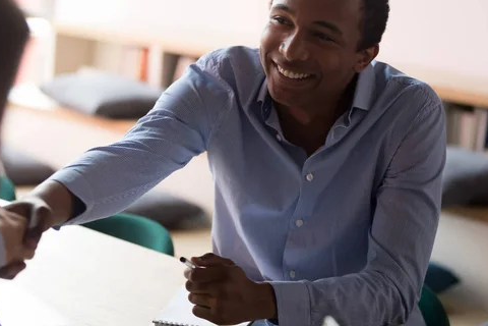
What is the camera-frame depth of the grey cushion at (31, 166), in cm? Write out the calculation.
Edges: (1, 148), (53, 174)
Actual size across the view ≈ 27.4 cm
Apparent size = √((53 − 1)² + (174 − 148)²) = 58 px
Focal length ≈ 770 px
Depth = focal length × actual size ÷ apparent size = 770 × 27.4 ÷ 58 = 363.8 cm
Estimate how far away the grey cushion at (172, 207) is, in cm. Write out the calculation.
Edges: (138, 199), (209, 227)
Actual size across the view ≈ 31.5 cm
Apparent size = √((209 − 138)² + (227 − 199)²) = 76 px
Depth = focal length × actual size ÷ apparent size = 770 × 31.5 ÷ 76 = 319.1 cm
